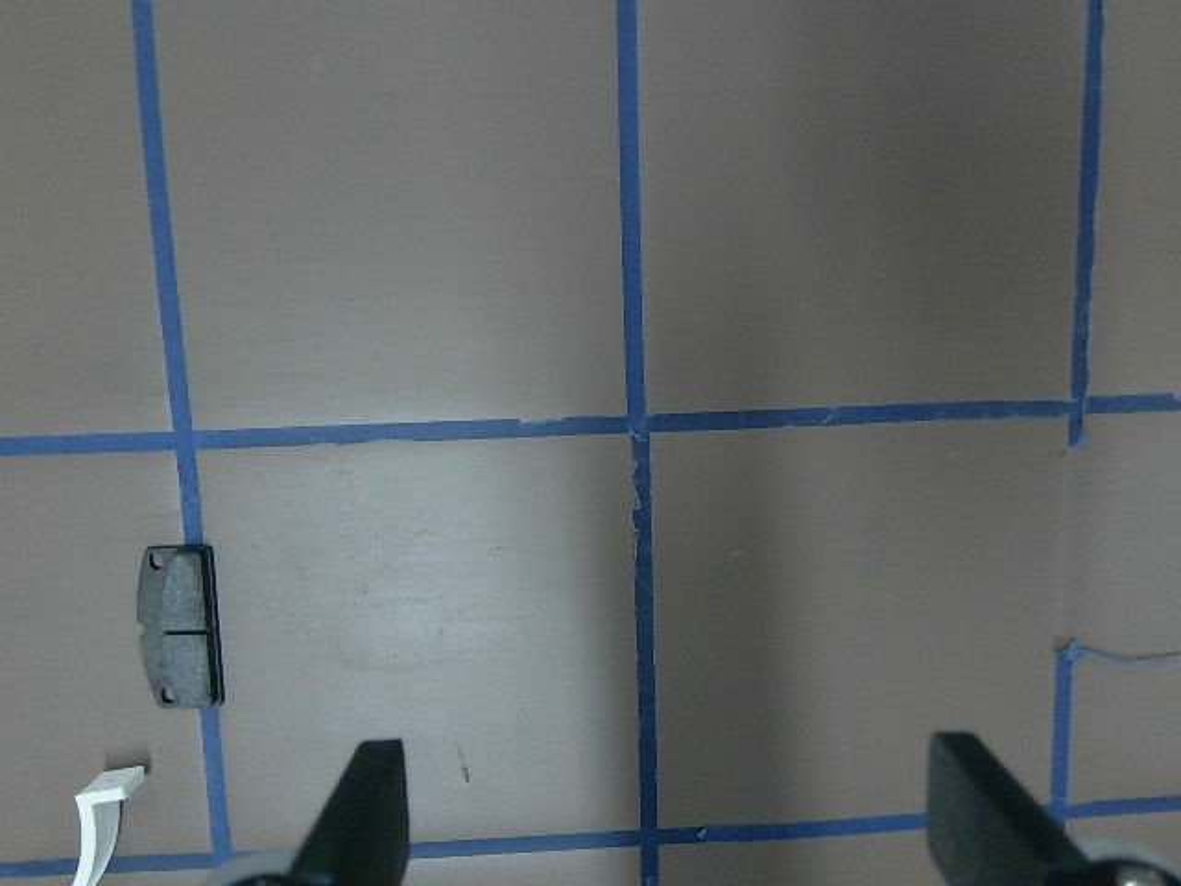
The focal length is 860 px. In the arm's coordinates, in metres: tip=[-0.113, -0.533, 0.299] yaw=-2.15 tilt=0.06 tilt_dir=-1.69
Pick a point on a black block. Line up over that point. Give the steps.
Black block: at (181, 624)
Going straight down, the gripper lands at: (593, 503)
Gap right in the image ≈ -0.220 m
Gap up in the image ≈ -0.059 m
Image right, in the arm's axes = (cos(yaw), sin(yaw)) = (cos(-2.15), sin(-2.15)) = (-0.547, -0.837)
Image up, in the arm's axes = (-sin(yaw), cos(yaw)) = (0.837, -0.547)
Move = gap right × image right + gap up × image up = -0.220 × (-0.547, -0.837) + (-0.059) × (0.837, -0.547) = (0.071, 0.216) m
Goal = tip + move = (-0.113, -0.533) + (0.071, 0.216) = (-0.042, -0.317) m
Length of the move = √(0.071² + 0.216²) = 0.227 m
Lined up before moving (within 0.02 m)? 0.227 ≥ 0.02, so no
